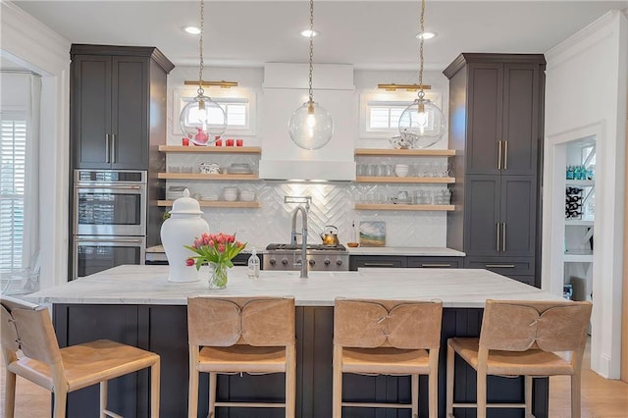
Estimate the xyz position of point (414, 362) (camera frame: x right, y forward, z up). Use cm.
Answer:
(45, 219, -69)

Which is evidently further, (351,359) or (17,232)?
(17,232)

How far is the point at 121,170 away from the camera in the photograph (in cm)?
477

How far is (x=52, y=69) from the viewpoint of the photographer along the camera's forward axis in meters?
4.44

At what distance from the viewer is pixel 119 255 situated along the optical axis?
4742 mm

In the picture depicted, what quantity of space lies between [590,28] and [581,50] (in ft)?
0.71

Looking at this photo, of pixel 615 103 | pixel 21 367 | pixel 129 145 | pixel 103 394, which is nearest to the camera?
pixel 21 367

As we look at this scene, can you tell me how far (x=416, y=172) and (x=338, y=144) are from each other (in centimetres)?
96

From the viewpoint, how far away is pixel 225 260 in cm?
254

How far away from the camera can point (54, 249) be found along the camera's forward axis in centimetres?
461

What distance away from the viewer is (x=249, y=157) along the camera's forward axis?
5.46 m

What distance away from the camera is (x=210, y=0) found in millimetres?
3695

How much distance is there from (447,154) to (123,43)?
11.4 ft

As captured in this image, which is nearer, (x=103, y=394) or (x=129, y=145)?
(x=103, y=394)

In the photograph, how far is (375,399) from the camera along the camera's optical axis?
262 cm

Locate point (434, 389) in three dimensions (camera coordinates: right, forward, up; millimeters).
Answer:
(538, 2172, -806)

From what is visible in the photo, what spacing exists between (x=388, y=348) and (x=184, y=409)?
3.67 ft

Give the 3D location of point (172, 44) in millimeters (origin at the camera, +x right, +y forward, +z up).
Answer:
(-1380, 4723, 1599)

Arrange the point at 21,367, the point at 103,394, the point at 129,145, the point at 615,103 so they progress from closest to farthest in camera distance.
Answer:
the point at 21,367 < the point at 103,394 < the point at 615,103 < the point at 129,145

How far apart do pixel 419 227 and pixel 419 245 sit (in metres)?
0.21

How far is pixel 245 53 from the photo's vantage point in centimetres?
497

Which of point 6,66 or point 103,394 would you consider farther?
point 6,66

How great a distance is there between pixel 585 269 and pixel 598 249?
1554mm
